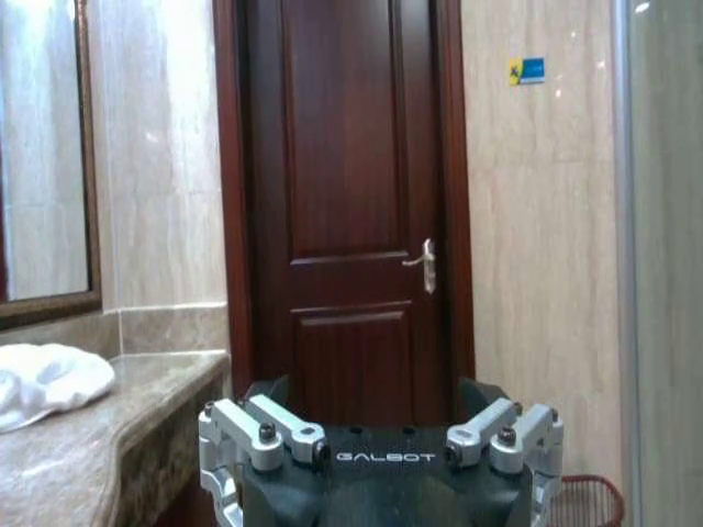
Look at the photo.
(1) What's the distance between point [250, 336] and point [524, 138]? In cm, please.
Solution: 108.3 centimetres
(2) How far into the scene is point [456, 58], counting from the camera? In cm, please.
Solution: 121.9 centimetres
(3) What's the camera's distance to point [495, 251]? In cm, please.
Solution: 124.9 centimetres
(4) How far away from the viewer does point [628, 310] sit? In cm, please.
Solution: 121.2 centimetres
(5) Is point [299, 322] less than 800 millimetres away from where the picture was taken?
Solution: no
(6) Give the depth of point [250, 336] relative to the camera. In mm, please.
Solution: 1243 millimetres
